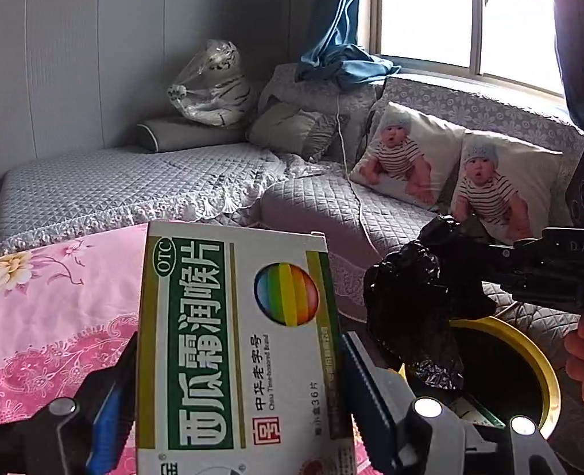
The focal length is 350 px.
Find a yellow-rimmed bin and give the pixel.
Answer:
(549, 378)

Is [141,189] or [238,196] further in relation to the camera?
[238,196]

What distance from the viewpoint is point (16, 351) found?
0.32 meters

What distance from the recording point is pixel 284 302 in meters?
0.11

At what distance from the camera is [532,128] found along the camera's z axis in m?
1.12

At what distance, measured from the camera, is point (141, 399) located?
0.08 m

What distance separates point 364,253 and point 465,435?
94.0 cm

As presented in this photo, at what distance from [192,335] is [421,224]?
1.11 metres

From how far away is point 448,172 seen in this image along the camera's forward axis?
1.25m

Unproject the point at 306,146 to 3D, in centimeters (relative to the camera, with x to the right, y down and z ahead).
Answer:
(7.7, -43.3, 165.6)

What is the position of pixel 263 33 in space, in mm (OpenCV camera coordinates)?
(-158, -1406, 2142)

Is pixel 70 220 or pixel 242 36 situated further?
pixel 242 36

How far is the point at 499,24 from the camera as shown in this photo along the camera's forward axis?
1401 mm

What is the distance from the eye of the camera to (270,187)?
130.4 centimetres

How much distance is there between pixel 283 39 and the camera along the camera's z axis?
227.7 cm

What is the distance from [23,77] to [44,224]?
1.06 meters

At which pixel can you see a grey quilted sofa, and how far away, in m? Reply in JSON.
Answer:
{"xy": [143, 184], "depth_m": 1.210}

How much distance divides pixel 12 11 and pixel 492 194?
2263mm
